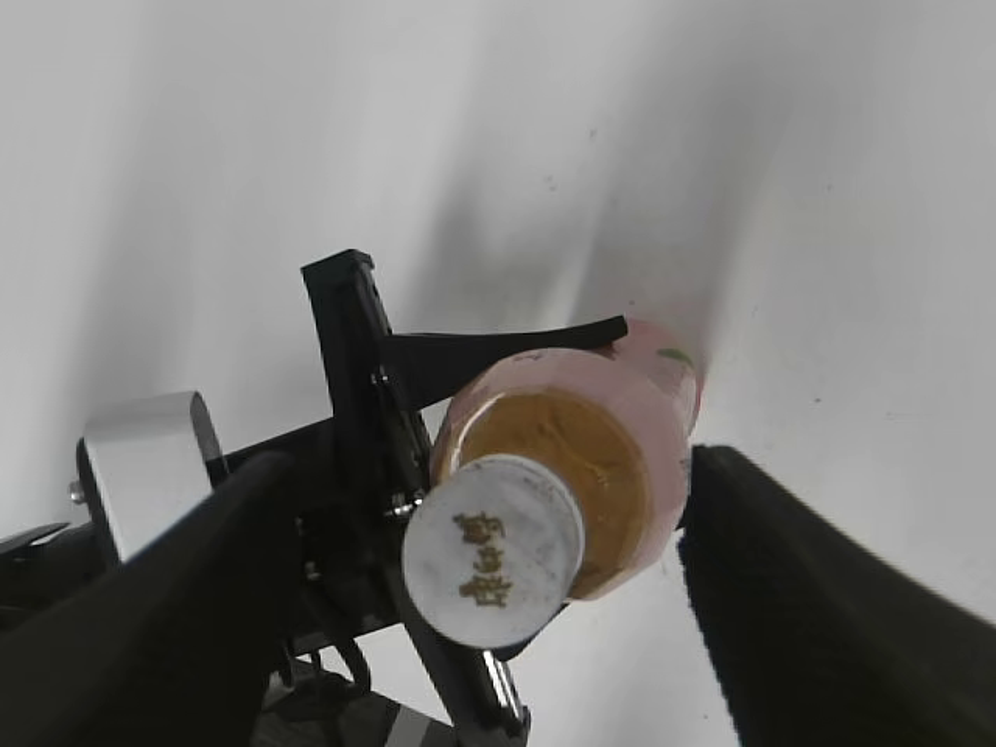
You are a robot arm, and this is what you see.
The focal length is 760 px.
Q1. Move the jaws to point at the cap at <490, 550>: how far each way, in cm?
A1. left by 0.1 centimeters; down by 1.2 centimeters

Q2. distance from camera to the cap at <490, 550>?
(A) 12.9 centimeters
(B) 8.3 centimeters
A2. (A)

